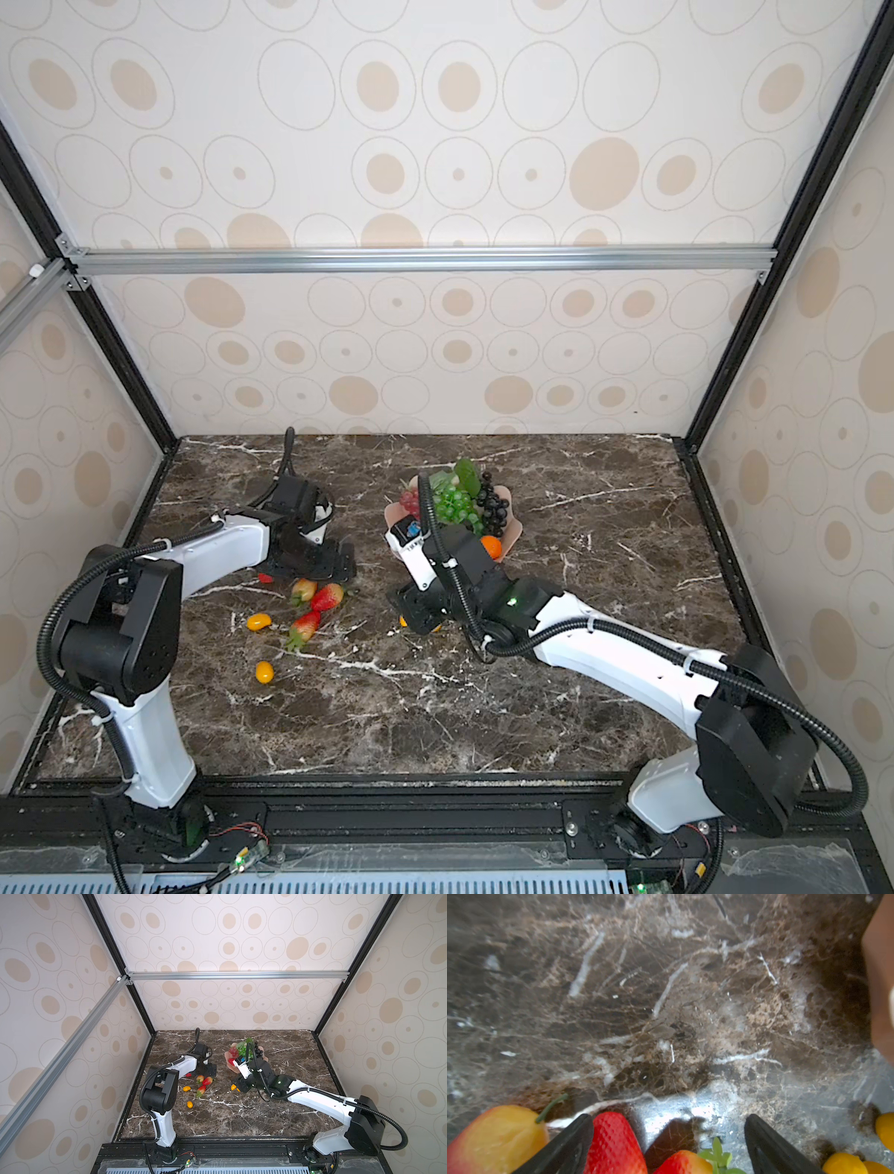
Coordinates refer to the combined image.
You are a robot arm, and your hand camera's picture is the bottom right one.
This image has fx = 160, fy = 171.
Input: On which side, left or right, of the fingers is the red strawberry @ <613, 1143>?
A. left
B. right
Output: A.
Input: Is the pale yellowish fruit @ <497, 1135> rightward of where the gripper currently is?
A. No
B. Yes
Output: A.
